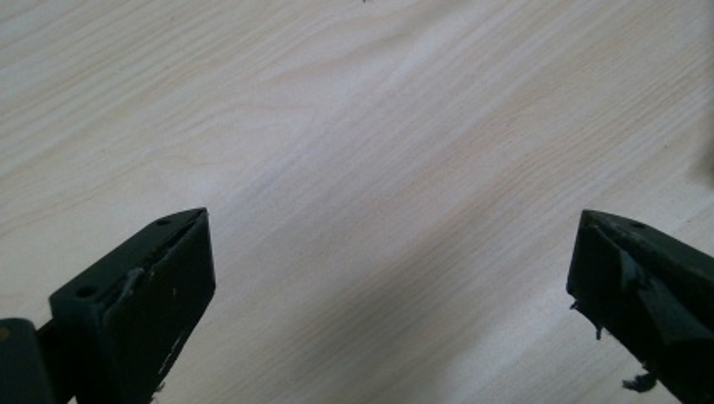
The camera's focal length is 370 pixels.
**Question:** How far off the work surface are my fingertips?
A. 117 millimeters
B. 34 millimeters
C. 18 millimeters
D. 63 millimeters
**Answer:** B.

